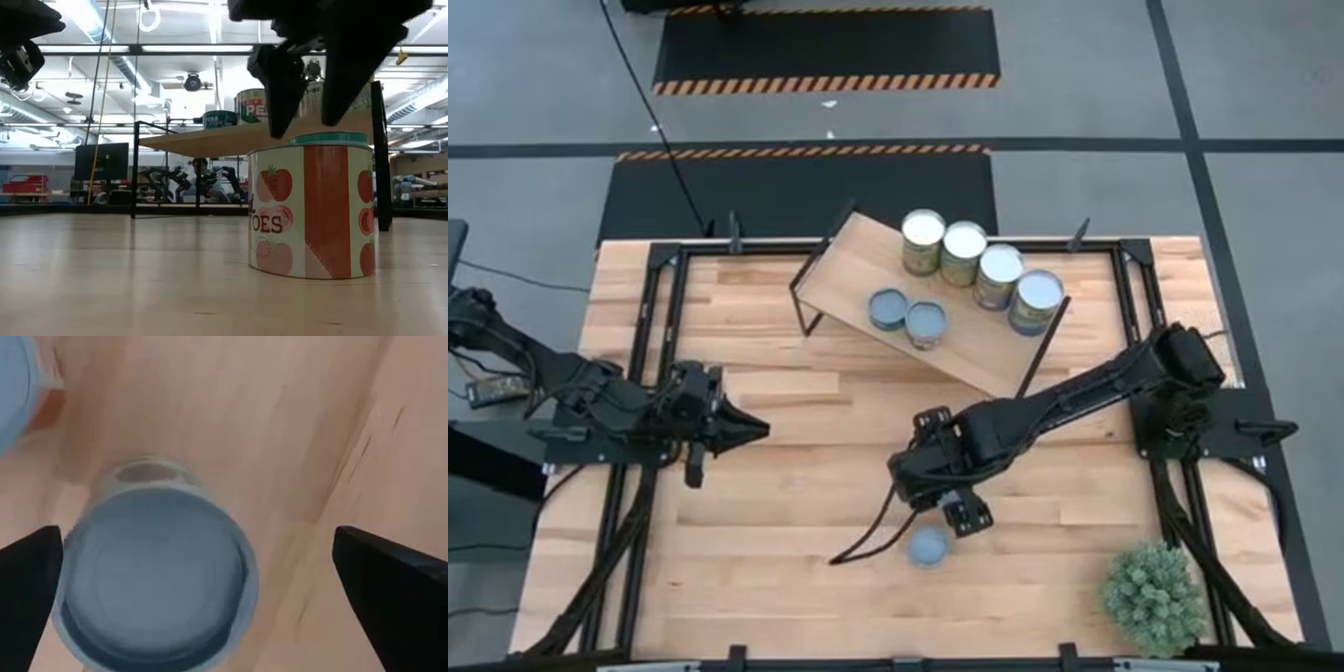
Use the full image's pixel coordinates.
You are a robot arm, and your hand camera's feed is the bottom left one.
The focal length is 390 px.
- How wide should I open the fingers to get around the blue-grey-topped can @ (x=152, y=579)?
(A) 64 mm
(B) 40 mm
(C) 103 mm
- A
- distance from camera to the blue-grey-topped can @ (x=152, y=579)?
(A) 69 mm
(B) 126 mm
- B
